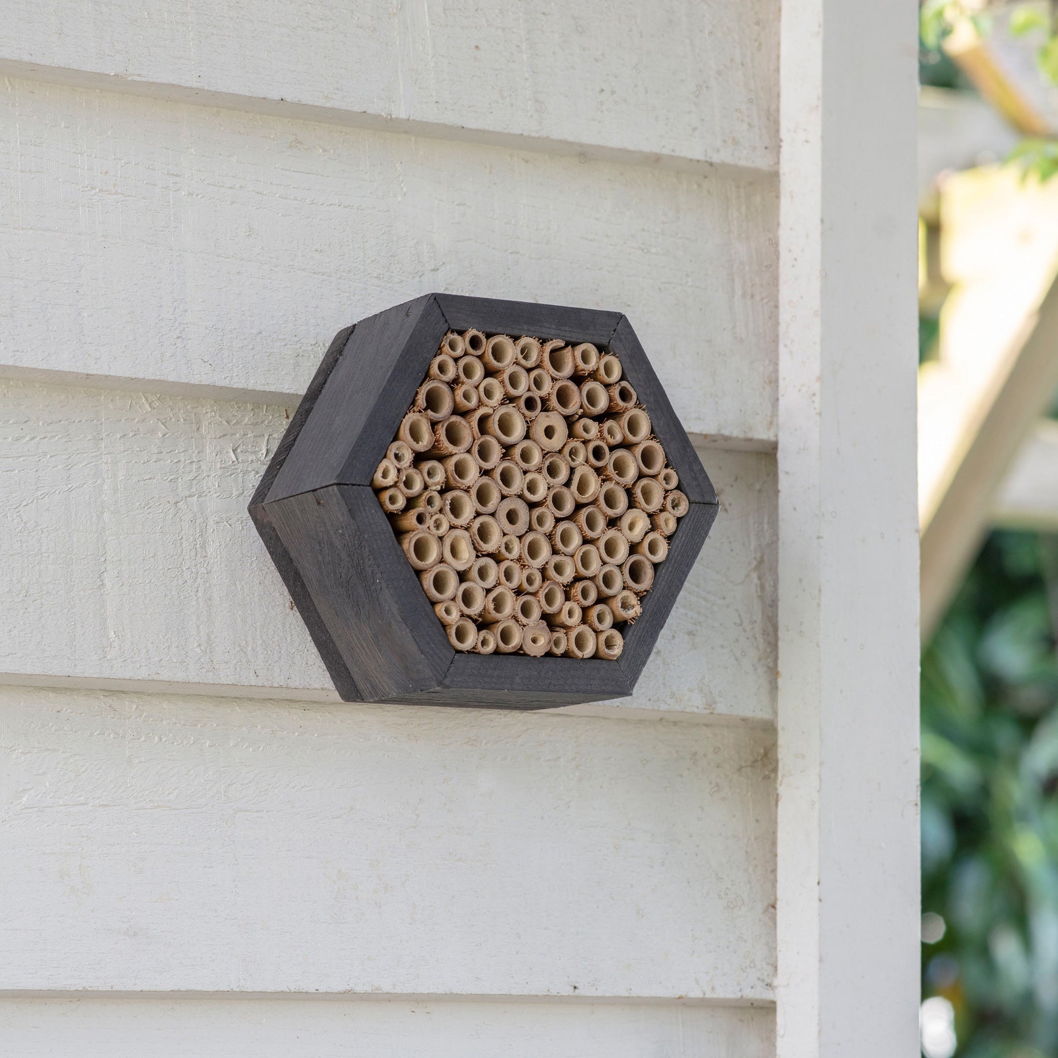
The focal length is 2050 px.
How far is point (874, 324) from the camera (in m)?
1.144
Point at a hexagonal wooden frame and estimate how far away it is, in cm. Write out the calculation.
Pixel: (367, 548)
Endpoints: (351, 329), (522, 707)
Span in pixels = √((522 − 351)² + (707 − 329)²) = 415 px
Actual span ≈ 20.0 cm
Distance from the camera = focal length × actual span ÷ span in pixels = 2050 × 20.0 ÷ 415 = 98.8 cm
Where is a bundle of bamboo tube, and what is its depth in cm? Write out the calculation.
Pixel: (531, 495)
Endpoints: (477, 330), (576, 657)
Span in pixels = √((576 − 477)² + (657 − 330)²) = 342 px
Actual span ≈ 16.5 cm
Distance from the camera = focal length × actual span ÷ span in pixels = 2050 × 16.5 ÷ 342 = 98.9 cm
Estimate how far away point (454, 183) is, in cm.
110.8
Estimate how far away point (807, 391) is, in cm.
113.3
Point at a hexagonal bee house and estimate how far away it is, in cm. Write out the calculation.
Pixel: (484, 507)
Endpoints: (253, 516), (713, 491)
Span in pixels = √((713 − 253)² + (516 − 491)²) = 461 px
Actual span ≈ 22.3 cm
Distance from the camera = focal length × actual span ÷ span in pixels = 2050 × 22.3 ÷ 461 = 99.2 cm
